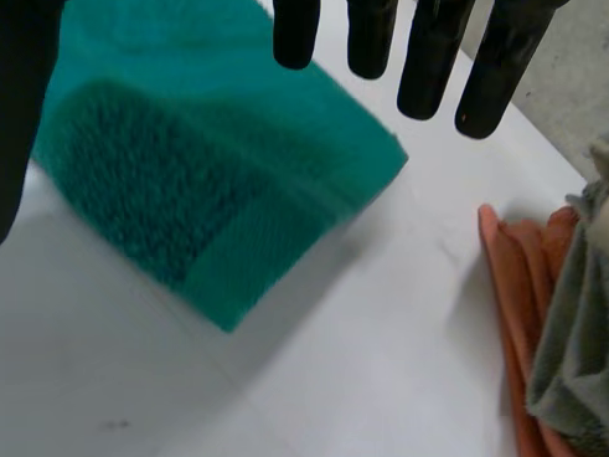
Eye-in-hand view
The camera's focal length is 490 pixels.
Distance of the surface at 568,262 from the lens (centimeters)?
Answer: 23.7 centimeters
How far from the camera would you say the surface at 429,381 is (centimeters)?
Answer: 19.7 centimeters
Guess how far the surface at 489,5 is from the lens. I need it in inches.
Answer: 21.8 inches
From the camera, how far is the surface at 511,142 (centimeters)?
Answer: 47.6 centimeters
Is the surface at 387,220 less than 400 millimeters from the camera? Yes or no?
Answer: yes
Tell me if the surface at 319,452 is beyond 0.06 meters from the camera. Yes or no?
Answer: yes
